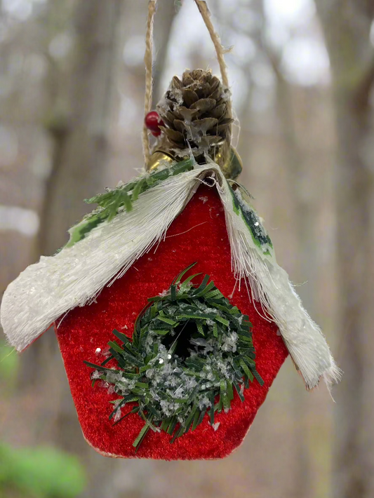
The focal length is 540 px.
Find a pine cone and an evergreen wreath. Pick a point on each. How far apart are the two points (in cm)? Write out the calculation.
Pine cone: at (196, 117), depth ≈ 14.8 cm
Evergreen wreath: at (180, 358), depth ≈ 14.5 cm
Gap in the image plane ≈ 6.6 cm
Depth gap = 14.8 - 14.5 = 0.3 cm
Distance = √(gap in the image plane² + depth gap²) = √(6.6² + 0.3²) = 6.6 cm
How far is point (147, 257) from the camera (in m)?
0.144
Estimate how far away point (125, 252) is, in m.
0.135
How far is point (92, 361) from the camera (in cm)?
14.1
